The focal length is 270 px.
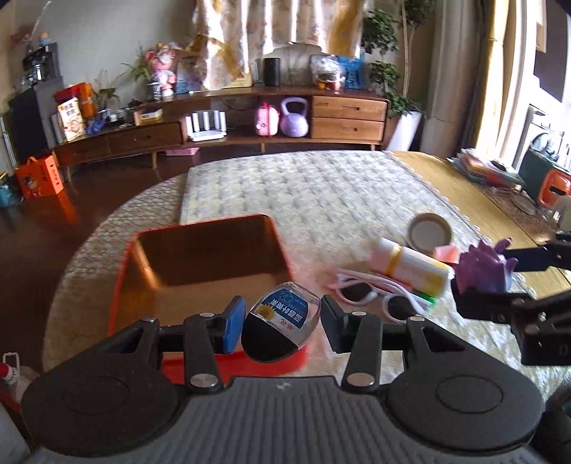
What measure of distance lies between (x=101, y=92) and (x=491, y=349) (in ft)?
7.99

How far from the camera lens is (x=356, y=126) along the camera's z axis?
1604 mm

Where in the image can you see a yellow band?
(394, 259)

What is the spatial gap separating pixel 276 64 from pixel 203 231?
167.9 centimetres

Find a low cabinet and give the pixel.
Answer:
(250, 118)

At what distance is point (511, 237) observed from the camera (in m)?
0.40

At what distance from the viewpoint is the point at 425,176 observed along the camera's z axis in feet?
1.90

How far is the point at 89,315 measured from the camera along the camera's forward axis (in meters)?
0.28

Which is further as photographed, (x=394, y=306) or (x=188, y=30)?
(x=188, y=30)

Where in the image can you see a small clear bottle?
(282,325)

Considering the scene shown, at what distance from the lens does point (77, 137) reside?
1.48 meters

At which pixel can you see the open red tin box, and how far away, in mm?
(200, 271), 336 mm

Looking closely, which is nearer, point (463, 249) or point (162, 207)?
point (463, 249)

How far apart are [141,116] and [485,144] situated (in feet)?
7.65

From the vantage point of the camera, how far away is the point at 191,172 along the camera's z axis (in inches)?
21.77

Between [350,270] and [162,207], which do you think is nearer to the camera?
[350,270]

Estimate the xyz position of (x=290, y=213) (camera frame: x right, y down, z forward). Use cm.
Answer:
(1.3, -4.0, 44.5)

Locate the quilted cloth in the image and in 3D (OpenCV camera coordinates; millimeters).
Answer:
[303,193], at (40, -83, 495)

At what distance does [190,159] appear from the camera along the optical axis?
178.3cm

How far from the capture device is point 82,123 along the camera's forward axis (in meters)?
1.52

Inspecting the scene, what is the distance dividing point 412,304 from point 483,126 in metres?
1.75

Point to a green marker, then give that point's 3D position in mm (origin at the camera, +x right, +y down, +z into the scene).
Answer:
[427,298], at (178, 75, 290)

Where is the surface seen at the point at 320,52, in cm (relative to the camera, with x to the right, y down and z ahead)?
(26.7, -130.1, 154.0)
